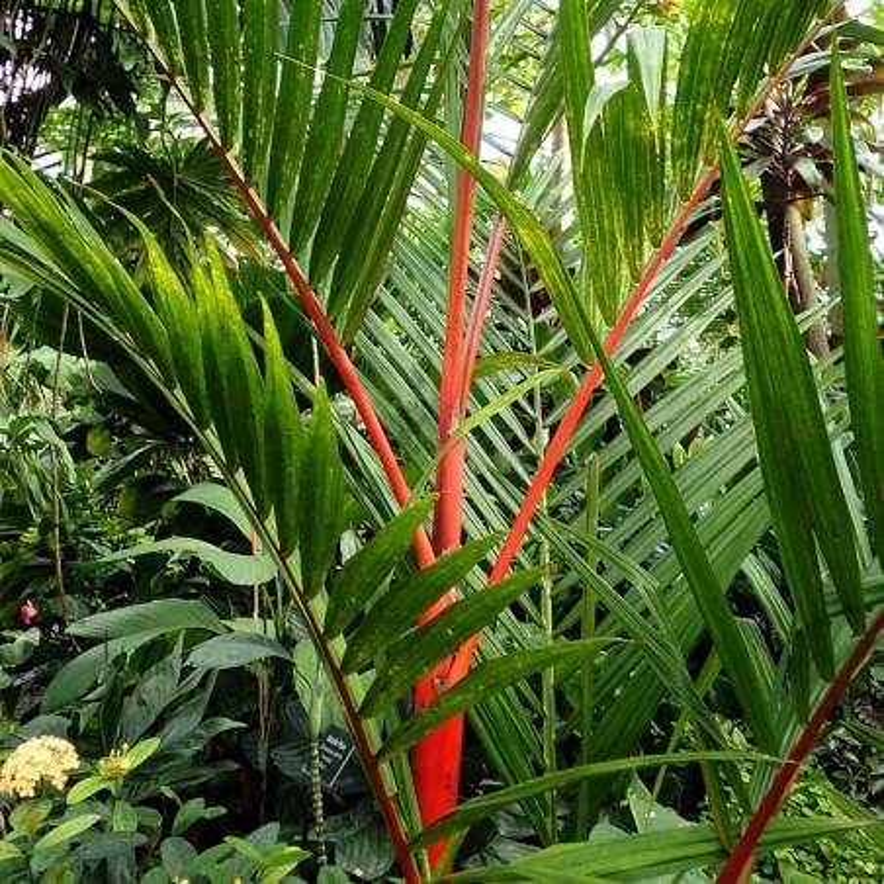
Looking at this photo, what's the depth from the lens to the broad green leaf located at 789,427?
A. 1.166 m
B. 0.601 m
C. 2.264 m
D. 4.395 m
A. 1.166 m

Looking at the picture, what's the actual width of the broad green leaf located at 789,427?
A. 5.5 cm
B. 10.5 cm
A. 5.5 cm

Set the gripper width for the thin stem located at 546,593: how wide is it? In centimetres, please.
1.1 cm.

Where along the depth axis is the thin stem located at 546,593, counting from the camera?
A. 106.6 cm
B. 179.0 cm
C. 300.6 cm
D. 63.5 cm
B. 179.0 cm

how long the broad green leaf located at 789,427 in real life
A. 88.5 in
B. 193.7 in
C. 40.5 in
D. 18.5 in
D. 18.5 in

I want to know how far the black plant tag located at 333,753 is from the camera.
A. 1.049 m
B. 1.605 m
B. 1.605 m

